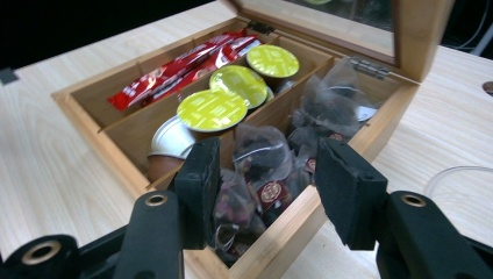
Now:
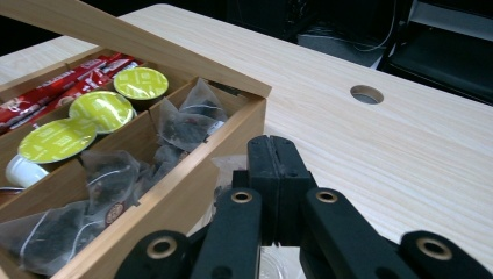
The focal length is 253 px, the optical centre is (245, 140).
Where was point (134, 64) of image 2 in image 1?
[257, 42]
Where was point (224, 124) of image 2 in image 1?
[381, 108]
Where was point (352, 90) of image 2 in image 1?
[484, 86]
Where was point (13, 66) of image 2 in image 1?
[124, 46]
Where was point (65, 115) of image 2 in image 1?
[207, 87]
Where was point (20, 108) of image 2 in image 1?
[163, 78]
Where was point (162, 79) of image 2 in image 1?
[292, 58]
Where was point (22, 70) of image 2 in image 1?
[132, 49]
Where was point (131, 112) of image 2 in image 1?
[267, 89]
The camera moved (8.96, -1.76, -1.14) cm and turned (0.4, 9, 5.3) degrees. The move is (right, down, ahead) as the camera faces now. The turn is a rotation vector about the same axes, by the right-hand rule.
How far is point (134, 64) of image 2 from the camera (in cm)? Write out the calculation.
Same point in image 1: (257, 42)
Lens distortion: small
With the camera's turn undone = (257, 42) rotated by (-0.4, -9, -5.3) degrees = (208, 44)
Parallax in x = 208 - 134 = 74 px
Pixels from centre = 208 - 245 = -37 px
Depth = (focal length * move right - pixels from centre * move ahead) / parallax = (253 * 8.96 - (-37) * (-1.14)) / 74 = (2266.88 - 42.18) / 74 = 2224.7 / 74 = 30.1 cm
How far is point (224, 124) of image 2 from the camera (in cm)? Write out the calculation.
Same point in image 1: (381, 108)
Lens distortion: small
With the camera's turn undone = (381, 108) rotated by (-0.4, -9, -5.3) degrees = (330, 102)
Parallax in x = 330 - 224 = 106 px
Pixels from centre = 330 - 245 = 85 px
Depth = (focal length * move right - pixels from centre * move ahead) / parallax = (253 * 8.96 - 85 * (-1.14)) / 106 = (2266.88 - (-96.9)) / 106 = 2363.78 / 106 = 22.3 cm
